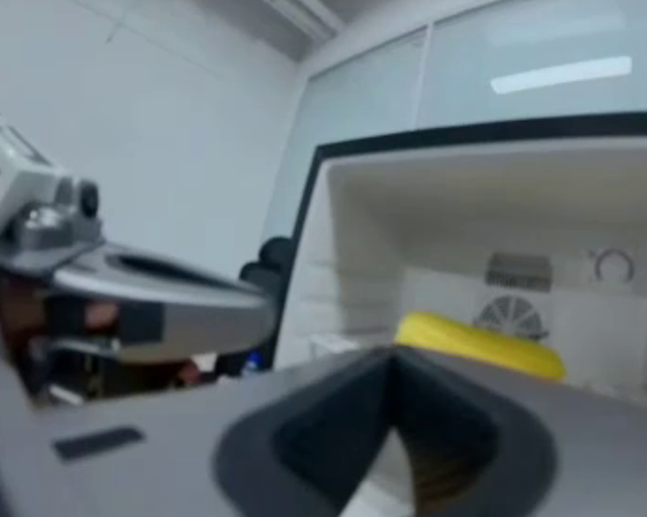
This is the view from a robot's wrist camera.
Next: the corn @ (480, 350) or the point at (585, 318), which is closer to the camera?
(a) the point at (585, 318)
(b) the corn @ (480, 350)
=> b
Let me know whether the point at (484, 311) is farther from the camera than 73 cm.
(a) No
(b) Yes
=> a
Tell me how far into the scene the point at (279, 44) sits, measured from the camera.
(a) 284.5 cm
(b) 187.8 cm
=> b
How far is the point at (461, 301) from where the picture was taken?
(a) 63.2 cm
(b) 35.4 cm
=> b
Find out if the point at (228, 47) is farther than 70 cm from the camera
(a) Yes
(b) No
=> a
